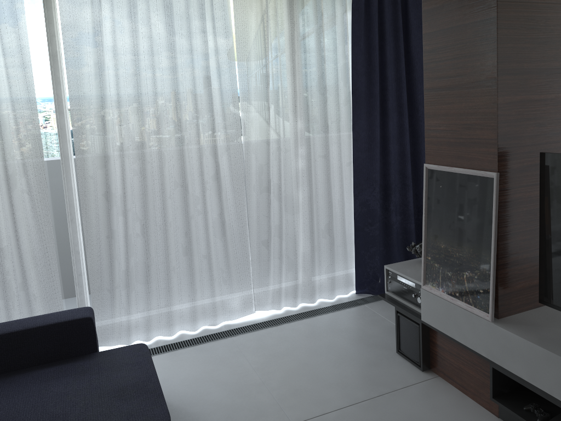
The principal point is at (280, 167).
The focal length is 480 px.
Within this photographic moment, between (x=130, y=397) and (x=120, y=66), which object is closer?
(x=130, y=397)

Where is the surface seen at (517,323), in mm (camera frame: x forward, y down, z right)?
(2233, 721, 1096)

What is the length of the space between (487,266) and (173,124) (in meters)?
2.11

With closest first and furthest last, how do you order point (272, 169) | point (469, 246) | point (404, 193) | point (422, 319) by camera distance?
point (469, 246), point (422, 319), point (272, 169), point (404, 193)

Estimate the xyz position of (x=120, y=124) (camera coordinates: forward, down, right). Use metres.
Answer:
(3.14, -0.28, -1.04)

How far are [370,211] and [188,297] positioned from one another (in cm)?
157

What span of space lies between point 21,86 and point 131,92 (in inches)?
25.4

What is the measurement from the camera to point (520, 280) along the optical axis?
2320 millimetres

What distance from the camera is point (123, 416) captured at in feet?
6.71

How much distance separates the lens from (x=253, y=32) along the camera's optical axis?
348 cm

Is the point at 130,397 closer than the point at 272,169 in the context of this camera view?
Yes

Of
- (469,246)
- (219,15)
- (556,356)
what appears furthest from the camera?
(219,15)

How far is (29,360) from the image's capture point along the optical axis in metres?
2.51

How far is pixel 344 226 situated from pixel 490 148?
180 cm

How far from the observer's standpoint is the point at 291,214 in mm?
3686

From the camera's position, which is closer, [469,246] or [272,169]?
[469,246]

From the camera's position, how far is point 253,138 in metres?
3.55

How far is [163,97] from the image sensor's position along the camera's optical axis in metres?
3.28

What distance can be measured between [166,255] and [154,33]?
150 cm

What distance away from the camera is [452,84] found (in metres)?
2.41

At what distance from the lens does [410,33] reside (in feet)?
12.8

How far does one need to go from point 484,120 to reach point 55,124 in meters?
2.57

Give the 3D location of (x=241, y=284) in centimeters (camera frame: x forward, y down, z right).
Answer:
(359, 87, -29)
